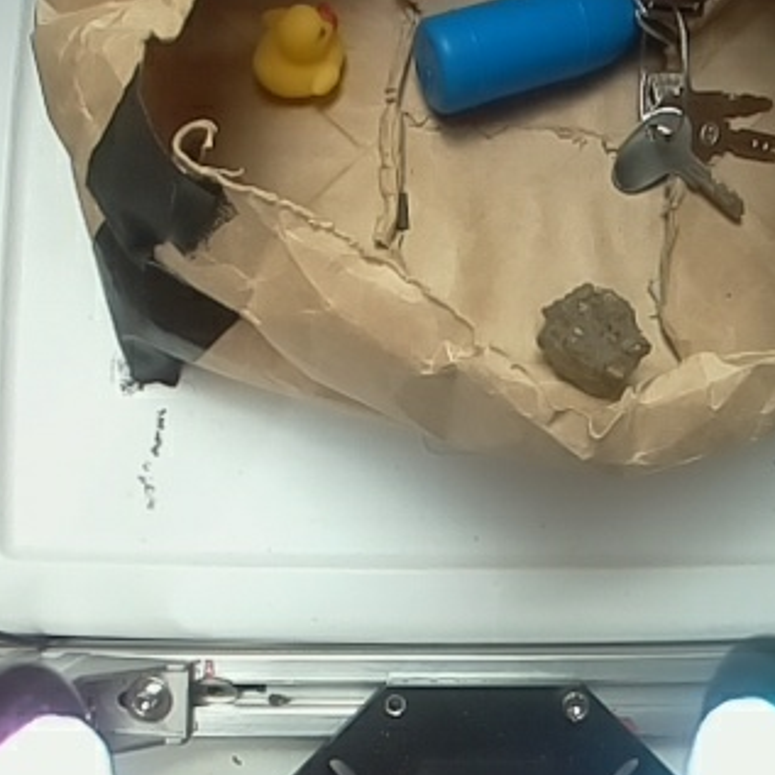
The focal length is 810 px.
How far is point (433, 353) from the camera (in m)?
0.169
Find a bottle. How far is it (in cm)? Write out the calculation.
Location: (482, 52)
Edge pixels: (419, 70), (634, 14)
Apparent size = sqrt((634 - 419)^2 + (70 - 14)^2) = 222 px
Physical size ≈ 7.9 cm
Distance = focal length * physical size / apparent size = 810 * 7.9 / 222 = 28.8 cm
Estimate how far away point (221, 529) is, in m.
0.289
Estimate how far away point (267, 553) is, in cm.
28.7
